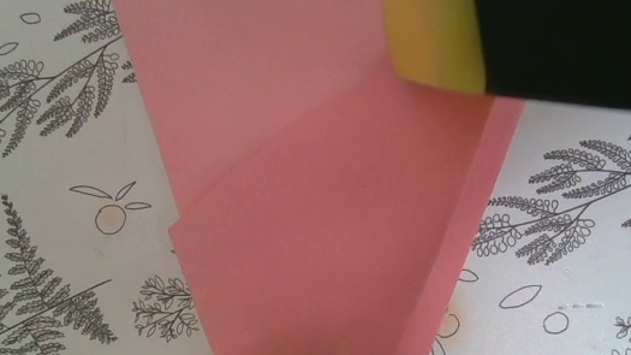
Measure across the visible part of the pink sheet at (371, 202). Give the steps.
True span ≈ 8.6 cm
Endpoints: (178, 252), (498, 170)
Span in pixels = sqrt((498 - 178)^2 + (252 - 170)^2) = 330 px
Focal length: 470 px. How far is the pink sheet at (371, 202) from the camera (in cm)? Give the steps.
Distance from the camera = focal length * true span / span in pixels = 470 * 8.6 / 330 = 12.2 cm
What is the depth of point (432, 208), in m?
0.12
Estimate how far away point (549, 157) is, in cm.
11.8
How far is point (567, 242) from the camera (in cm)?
11.9
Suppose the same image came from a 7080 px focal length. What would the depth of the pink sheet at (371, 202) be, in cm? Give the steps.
Distance from the camera = focal length * true span / span in pixels = 7080 * 8.6 / 330 = 184.5 cm
